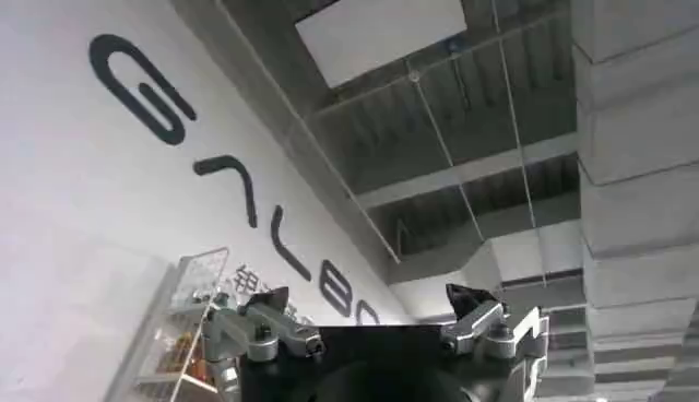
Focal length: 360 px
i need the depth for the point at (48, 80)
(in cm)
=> 42.8 centimetres
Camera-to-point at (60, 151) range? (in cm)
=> 42.2 centimetres
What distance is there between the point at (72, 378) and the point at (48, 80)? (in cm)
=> 34.3 centimetres
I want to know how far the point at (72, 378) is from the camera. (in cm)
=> 37.9 centimetres
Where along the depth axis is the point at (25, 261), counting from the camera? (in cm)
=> 36.8 centimetres
